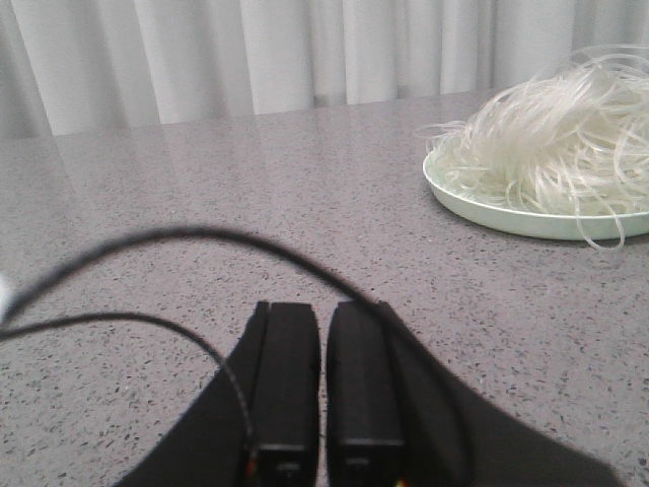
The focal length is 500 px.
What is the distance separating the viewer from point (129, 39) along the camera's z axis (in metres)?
0.679

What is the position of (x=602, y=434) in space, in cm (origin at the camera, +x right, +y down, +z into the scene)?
(9.6, 7.4, 17.4)

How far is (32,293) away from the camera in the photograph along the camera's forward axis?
305 millimetres

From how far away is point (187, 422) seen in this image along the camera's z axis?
0.235 feet

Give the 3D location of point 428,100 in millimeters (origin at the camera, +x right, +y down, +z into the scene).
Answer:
(136, -158, 658)

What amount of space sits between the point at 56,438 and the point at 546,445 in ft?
0.650

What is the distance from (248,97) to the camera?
0.707 metres

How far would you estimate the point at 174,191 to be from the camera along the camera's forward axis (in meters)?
0.443

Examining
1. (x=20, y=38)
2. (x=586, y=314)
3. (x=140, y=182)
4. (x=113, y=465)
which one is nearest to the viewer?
(x=113, y=465)

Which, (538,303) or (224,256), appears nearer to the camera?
(538,303)

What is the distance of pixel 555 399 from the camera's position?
0.623ft

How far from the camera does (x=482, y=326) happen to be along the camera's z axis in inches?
9.19

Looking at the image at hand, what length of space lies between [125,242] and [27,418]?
0.482 ft

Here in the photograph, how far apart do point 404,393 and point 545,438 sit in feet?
0.075

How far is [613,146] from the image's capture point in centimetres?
29.2

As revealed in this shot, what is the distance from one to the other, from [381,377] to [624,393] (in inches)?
5.75

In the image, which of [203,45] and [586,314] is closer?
[586,314]

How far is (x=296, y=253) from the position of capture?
1.005ft

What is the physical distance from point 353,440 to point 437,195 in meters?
0.286

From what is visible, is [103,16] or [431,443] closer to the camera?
[431,443]

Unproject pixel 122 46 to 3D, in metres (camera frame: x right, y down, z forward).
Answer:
(-0.278, -0.239, 0.686)

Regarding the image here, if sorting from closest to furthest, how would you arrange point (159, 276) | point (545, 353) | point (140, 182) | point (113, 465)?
point (113, 465), point (545, 353), point (159, 276), point (140, 182)

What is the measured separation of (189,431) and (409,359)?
0.040m
